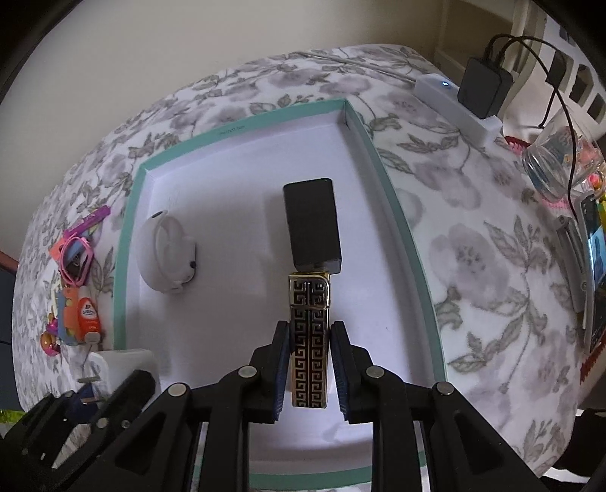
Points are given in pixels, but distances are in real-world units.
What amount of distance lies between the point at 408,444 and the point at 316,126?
0.25 meters

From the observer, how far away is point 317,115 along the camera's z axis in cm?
19.5

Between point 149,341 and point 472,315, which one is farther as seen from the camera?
point 149,341

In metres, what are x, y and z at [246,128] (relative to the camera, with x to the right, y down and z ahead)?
(-0.060, -0.137, 0.197)

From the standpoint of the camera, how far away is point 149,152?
0.25 metres

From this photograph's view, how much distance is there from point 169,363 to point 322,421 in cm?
12.8

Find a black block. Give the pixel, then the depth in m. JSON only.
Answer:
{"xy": [313, 223], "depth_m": 0.129}

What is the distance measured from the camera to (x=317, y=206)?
131mm

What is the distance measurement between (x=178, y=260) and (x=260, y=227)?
0.07m

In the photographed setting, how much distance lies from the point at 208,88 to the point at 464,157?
15.32 inches

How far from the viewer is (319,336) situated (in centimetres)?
11.6

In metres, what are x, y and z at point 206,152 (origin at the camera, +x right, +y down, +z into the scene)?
(-0.107, -0.121, 0.210)

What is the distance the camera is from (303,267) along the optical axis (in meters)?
0.13

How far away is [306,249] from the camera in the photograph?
12.6 cm

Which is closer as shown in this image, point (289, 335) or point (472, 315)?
point (289, 335)

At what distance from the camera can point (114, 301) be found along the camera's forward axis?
0.15m

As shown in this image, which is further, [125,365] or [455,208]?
[455,208]

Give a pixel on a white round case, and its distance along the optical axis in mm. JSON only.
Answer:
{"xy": [165, 257], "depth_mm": 145}

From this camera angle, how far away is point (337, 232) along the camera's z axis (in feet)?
0.42
